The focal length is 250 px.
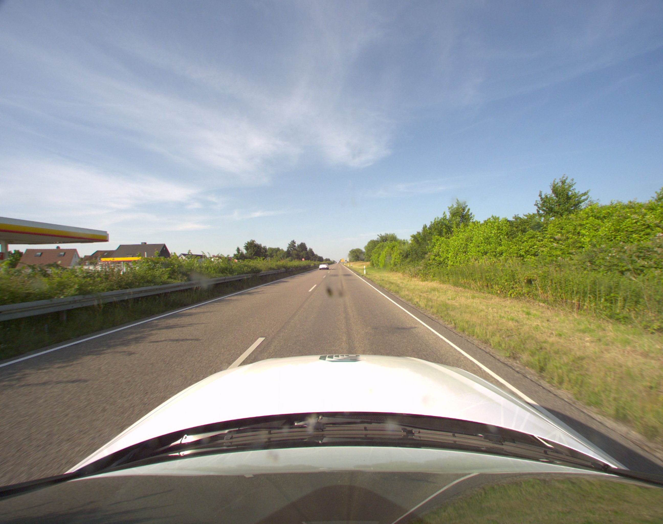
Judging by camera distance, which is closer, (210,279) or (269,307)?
(269,307)

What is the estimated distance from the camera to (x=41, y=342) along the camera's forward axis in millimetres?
4969

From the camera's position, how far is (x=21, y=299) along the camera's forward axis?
5.05 meters

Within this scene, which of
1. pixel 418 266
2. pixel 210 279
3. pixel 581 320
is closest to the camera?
pixel 581 320

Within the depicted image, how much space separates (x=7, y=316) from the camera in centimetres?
478

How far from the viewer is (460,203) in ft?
70.6

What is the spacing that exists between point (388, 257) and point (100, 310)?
31.4 m

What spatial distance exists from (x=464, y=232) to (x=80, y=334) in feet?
68.5

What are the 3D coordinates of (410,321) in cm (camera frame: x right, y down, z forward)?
(188, 153, 623)

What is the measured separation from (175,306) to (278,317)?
14.5 ft

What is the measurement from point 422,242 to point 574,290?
19003 mm

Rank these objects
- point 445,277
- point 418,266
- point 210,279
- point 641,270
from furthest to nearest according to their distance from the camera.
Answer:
point 418,266
point 445,277
point 210,279
point 641,270

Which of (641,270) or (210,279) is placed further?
(210,279)

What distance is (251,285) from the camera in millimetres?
16543

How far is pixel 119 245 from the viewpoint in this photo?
67.3 metres

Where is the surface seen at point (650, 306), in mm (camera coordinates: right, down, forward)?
(7260, 1053, 5723)

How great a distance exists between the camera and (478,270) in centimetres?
1279

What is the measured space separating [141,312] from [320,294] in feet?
22.4

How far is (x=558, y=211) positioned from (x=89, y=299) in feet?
72.8

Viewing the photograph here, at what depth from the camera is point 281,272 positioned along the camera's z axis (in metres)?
27.9

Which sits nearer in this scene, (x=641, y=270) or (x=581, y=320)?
(x=581, y=320)

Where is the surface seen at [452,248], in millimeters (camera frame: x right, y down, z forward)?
(9044, -948, 19265)

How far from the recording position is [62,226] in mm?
21955
